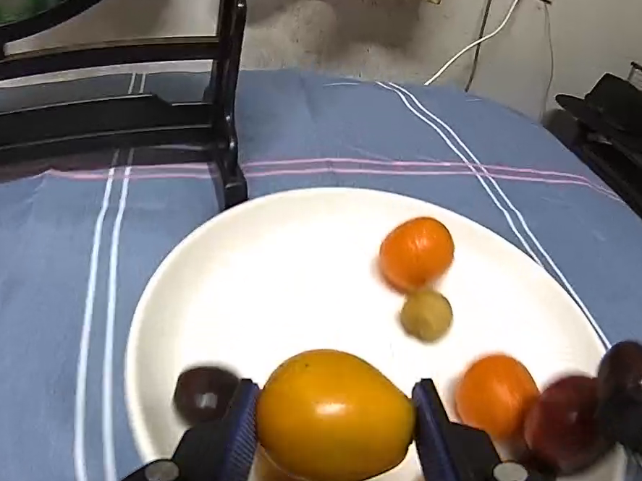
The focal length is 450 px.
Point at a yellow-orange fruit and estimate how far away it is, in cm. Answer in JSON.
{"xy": [335, 416], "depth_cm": 10.1}
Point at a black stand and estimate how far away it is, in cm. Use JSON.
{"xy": [31, 119], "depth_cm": 25.7}
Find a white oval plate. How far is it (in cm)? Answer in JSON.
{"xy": [277, 264], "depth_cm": 25.6}
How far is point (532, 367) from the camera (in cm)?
24.3
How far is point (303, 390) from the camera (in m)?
0.104
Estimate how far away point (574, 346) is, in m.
0.241
